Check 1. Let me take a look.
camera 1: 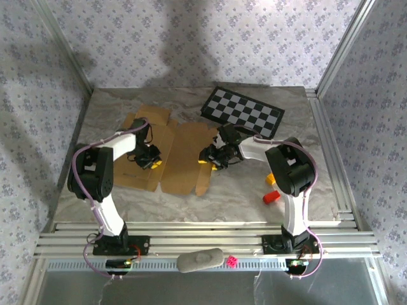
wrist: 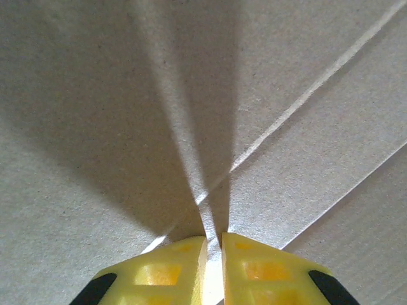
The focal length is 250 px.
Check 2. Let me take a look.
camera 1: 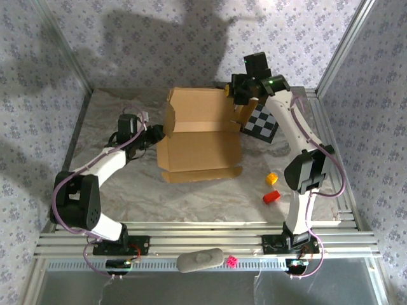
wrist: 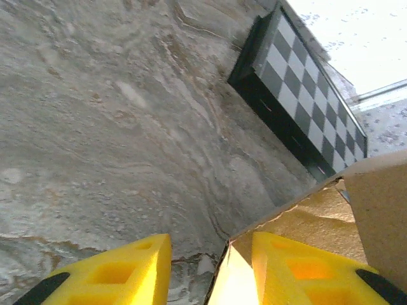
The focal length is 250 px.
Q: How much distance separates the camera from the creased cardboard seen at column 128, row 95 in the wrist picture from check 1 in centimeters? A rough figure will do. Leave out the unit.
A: 6
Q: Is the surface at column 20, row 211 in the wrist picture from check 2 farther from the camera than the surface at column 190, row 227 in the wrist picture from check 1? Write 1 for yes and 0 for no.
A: 1
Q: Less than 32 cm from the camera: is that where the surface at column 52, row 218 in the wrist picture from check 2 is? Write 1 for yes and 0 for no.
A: 1
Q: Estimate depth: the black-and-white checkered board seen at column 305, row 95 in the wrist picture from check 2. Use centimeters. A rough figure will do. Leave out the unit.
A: 38
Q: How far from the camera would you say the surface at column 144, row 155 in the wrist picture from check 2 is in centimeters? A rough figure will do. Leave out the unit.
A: 23
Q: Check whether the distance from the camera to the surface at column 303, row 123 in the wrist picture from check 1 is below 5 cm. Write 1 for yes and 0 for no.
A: 0
